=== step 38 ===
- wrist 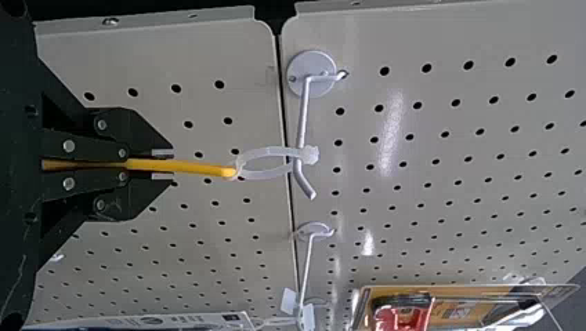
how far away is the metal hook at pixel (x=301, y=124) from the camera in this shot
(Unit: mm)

167

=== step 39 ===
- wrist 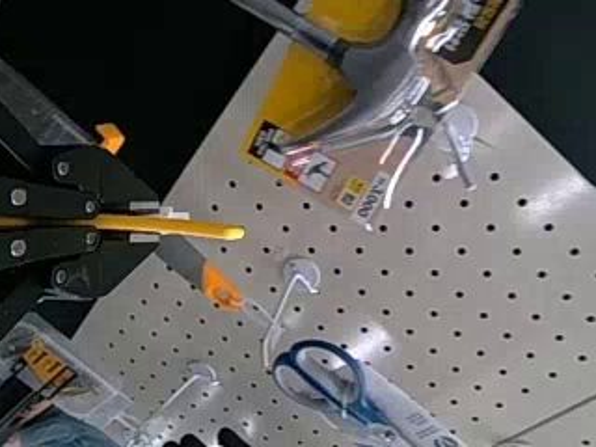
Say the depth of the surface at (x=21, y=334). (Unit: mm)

341

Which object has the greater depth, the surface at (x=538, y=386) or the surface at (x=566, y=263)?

surface at (x=538, y=386)

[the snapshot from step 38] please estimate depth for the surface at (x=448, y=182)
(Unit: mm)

279

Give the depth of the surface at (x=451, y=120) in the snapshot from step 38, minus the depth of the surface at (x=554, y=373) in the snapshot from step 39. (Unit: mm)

-106

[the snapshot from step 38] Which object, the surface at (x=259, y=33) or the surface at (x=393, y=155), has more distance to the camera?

surface at (x=393, y=155)

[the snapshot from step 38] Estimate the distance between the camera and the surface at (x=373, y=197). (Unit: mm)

285

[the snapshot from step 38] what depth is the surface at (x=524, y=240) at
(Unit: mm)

355

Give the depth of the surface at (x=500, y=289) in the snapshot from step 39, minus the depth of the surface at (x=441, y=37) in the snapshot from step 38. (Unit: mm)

131

